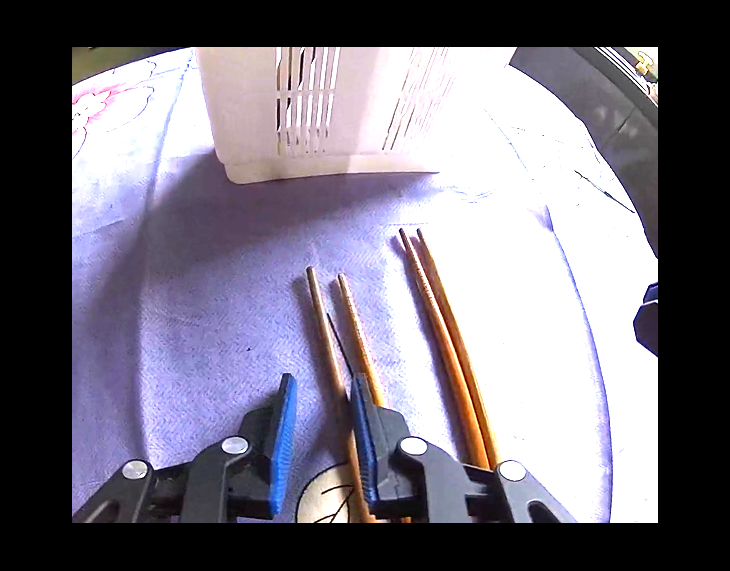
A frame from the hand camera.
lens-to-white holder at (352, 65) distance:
10.8 cm
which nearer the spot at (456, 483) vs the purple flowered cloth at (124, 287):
the spot at (456, 483)
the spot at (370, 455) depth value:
7.8 cm
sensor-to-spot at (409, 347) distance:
14.2 cm
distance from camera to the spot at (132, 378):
10.8 cm
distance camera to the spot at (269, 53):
9.3 cm
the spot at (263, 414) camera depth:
9.2 cm
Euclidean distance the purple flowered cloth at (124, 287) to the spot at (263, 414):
9.7 cm
